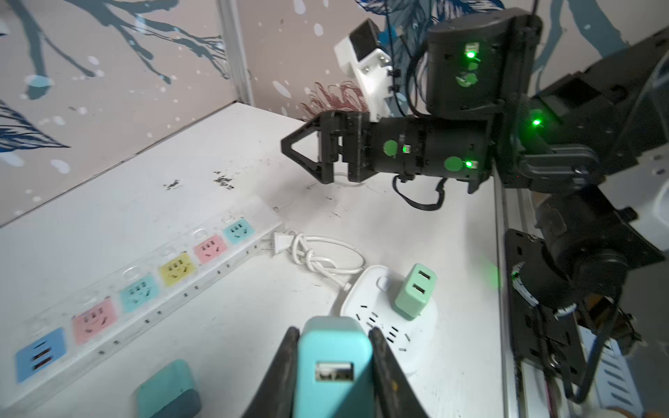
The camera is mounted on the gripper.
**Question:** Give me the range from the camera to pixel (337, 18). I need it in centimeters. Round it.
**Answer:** 50 centimeters, roughly.

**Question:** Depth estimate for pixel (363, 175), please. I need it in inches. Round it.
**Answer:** Maybe 10 inches.

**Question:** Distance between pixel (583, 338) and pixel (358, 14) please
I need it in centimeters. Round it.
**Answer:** The distance is about 61 centimeters.

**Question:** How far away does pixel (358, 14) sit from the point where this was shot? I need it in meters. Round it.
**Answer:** Approximately 0.48 meters.

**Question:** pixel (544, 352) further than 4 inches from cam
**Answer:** yep

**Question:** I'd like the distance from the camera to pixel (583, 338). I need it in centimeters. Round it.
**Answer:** About 29 centimeters from the camera.

